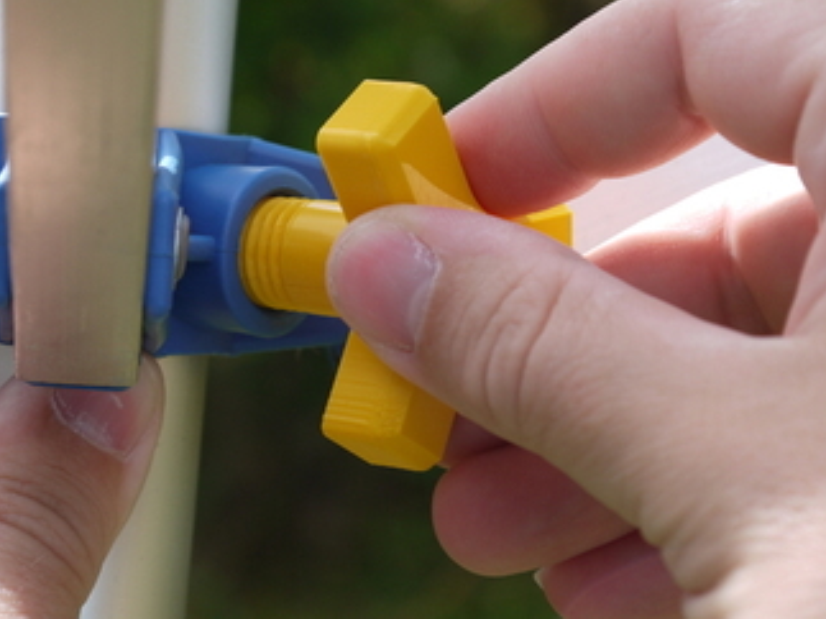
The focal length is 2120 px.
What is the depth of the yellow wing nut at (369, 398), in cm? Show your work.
Edges: (564, 205), (359, 457)
True size ≈ 3.9 cm
Size in the image = √((564 − 359)² + (457 − 205)²) = 325 px
Distance from the camera = focal length × true size ÷ size in the image = 2120 × 3.9 ÷ 325 = 25.4 cm
